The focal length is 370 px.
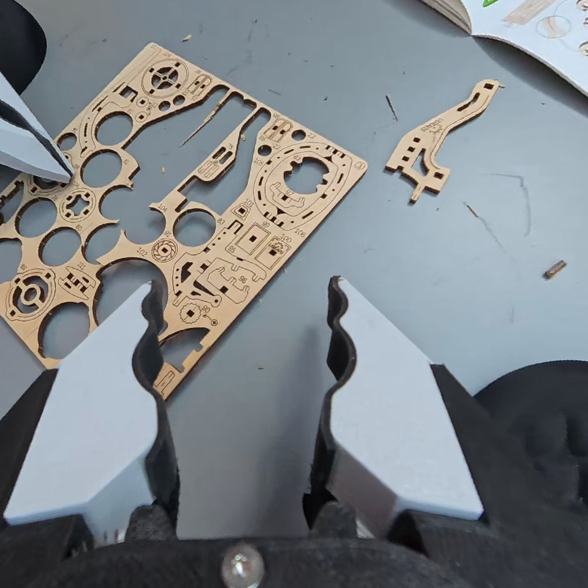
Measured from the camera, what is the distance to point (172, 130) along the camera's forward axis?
0.698ft

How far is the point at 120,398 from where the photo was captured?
0.250ft

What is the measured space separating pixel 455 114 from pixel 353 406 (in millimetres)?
179

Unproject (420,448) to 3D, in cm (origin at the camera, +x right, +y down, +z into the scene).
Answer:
(2.3, 3.0, 7.3)

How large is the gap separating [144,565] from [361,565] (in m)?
0.030

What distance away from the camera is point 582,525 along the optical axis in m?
0.129

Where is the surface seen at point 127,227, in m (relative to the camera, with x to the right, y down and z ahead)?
(-0.093, -0.036, 0.193)

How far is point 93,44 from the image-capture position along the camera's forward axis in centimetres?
23.9

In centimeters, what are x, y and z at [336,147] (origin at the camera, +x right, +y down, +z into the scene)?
(1.9, -7.5, 20.0)

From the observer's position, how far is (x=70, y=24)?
0.810ft

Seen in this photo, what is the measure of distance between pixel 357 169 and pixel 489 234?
6.9 centimetres

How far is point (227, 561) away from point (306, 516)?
0.112 m

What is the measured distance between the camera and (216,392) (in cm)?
16.3

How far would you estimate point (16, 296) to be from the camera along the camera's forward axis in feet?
0.590

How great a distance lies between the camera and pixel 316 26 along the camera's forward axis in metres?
0.232

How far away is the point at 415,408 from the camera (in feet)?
0.269
